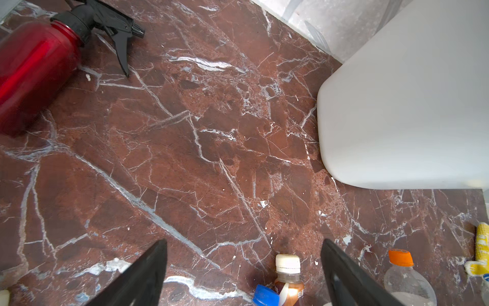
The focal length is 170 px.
[request] I need to line up with the red spray bottle. How far sideways? Measure in metres. Format: JSON Count left as positive.
[reply] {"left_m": 0.201}
[request] Going 0.1 meters along the direction the fingers point: short of the red spray bottle still? Format: JSON
[reply] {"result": true}
[request] What's the vertical misalignment between the gripper heading and the red spray bottle, seen in the wrist cam? Measure in metres. Format: JSON Count down as positive.
[reply] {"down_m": -0.096}
